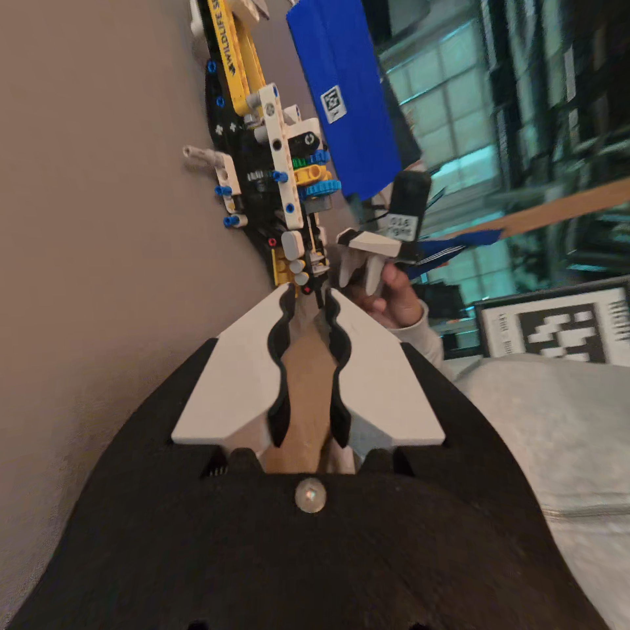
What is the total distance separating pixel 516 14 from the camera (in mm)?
3681

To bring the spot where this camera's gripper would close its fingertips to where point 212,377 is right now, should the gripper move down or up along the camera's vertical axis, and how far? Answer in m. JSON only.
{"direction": "down", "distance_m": 0.033}

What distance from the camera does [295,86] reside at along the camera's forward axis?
354 millimetres

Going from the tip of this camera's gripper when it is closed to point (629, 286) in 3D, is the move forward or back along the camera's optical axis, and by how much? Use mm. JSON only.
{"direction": "forward", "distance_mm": 426}

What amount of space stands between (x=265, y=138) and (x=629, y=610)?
0.957 feet

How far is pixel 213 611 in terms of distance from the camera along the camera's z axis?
0.04m

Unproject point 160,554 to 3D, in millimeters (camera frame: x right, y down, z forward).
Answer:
(-25, 39, 43)

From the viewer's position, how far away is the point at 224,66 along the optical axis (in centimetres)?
13.8

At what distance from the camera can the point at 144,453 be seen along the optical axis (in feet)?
0.20

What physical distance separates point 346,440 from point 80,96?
5.87 inches

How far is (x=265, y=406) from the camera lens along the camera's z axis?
0.07 meters

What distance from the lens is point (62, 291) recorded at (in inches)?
3.03

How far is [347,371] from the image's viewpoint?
0.269 feet

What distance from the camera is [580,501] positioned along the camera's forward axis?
0.17 metres

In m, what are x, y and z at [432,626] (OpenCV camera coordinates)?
(0.016, 0.043, 0.037)

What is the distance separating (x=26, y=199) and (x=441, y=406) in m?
0.13

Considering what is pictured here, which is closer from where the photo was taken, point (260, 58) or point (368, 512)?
point (368, 512)

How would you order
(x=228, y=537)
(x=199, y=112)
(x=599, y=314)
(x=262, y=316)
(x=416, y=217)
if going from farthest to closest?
1. (x=599, y=314)
2. (x=416, y=217)
3. (x=199, y=112)
4. (x=262, y=316)
5. (x=228, y=537)

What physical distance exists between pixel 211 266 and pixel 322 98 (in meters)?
0.43

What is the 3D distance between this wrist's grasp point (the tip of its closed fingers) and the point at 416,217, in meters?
0.24

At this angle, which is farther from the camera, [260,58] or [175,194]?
[260,58]

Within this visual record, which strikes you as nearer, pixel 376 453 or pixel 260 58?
pixel 376 453

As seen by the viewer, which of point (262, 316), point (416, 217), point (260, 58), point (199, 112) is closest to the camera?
point (262, 316)

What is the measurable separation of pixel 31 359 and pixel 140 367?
0.03 meters

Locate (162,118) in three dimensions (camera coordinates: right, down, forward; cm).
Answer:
(-7.4, -9.5, 12.8)

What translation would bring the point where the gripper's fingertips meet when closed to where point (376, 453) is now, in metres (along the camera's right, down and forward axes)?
(0.014, 0.046, -0.092)

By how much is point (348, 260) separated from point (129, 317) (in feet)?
0.70
